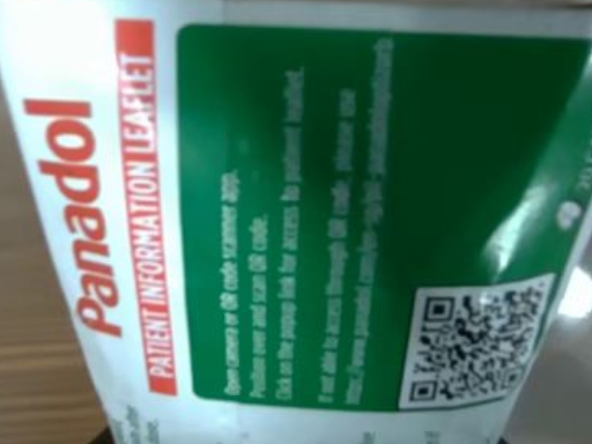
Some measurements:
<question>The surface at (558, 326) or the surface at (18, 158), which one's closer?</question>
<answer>the surface at (18, 158)</answer>
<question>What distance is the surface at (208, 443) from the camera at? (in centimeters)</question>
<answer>around 6.1 centimeters</answer>
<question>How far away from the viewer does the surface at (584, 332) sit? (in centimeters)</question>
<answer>around 30.5 centimeters</answer>
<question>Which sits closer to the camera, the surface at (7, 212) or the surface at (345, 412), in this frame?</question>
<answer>the surface at (345, 412)</answer>
